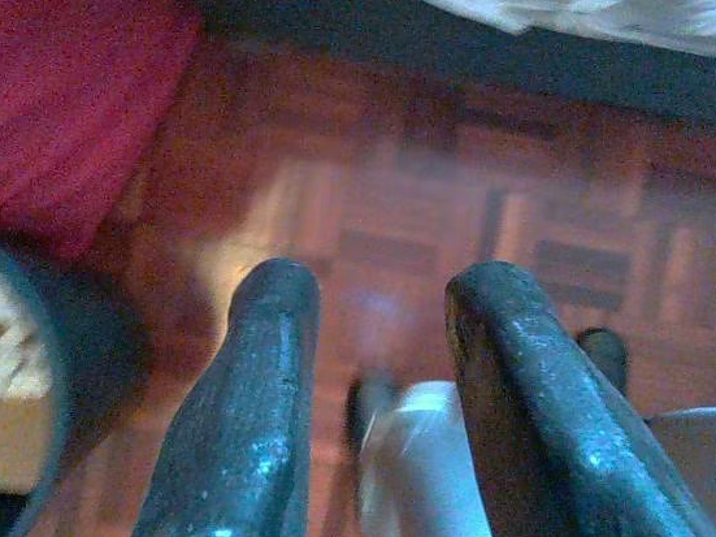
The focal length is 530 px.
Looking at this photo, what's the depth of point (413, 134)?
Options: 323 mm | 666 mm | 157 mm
666 mm
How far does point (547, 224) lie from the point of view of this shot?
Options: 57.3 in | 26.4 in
26.4 in
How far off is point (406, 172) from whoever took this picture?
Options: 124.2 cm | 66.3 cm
66.3 cm
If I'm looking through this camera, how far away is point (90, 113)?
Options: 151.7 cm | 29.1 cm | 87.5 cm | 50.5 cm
50.5 cm
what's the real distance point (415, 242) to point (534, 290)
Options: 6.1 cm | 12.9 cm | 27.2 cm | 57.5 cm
57.5 cm
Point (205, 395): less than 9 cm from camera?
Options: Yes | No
Yes
